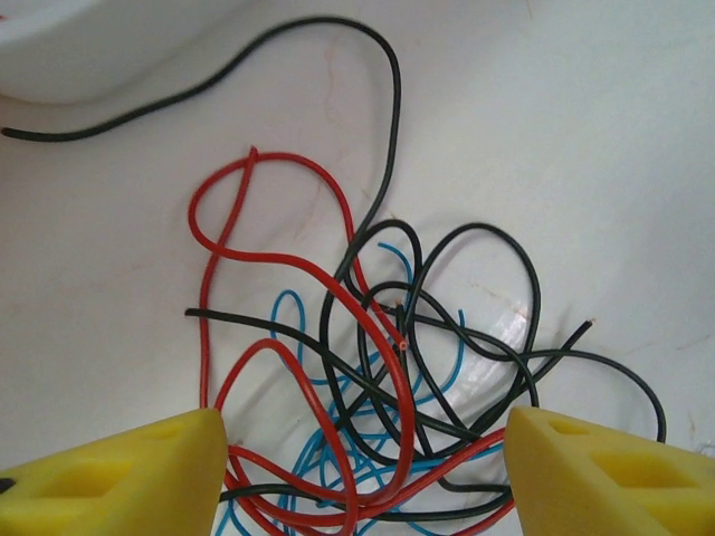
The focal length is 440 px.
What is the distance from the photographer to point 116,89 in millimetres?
172

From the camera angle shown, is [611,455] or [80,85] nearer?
[611,455]

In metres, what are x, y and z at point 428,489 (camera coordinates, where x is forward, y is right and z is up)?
(0.188, 0.030, -0.096)

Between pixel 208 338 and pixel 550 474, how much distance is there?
0.452ft

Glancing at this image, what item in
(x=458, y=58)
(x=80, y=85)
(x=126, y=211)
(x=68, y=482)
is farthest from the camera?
(x=458, y=58)

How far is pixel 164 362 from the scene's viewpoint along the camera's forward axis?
0.172 m

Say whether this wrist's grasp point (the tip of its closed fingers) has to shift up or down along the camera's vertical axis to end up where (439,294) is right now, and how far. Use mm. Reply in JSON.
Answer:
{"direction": "up", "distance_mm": 23}

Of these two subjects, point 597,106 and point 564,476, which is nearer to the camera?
point 564,476

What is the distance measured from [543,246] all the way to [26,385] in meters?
0.222

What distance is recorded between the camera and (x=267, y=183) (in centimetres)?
18.3

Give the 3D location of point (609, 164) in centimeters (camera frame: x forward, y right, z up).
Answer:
(21.5, 12.4, 5.1)

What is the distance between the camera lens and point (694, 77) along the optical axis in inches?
8.98

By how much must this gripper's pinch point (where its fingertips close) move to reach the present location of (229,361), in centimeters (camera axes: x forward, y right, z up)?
(8.3, -5.3, -0.3)

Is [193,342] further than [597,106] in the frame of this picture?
No

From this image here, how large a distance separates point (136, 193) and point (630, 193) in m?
0.228

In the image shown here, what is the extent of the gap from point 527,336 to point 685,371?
8.8 centimetres

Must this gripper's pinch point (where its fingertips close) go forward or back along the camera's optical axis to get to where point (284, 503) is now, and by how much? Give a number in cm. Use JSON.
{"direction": "forward", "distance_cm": 7.6}

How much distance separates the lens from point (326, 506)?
0.175 m

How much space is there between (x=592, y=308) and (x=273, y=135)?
168mm

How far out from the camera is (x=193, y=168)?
17.8 cm

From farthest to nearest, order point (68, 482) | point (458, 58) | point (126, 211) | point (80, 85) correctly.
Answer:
point (458, 58), point (126, 211), point (80, 85), point (68, 482)

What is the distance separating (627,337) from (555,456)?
172 mm

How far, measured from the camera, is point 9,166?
165mm

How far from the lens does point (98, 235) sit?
170 mm

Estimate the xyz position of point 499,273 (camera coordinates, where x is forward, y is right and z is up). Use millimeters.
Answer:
(201, 65, -3)

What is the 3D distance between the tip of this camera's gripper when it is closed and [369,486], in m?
0.106

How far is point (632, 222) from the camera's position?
8.50 inches
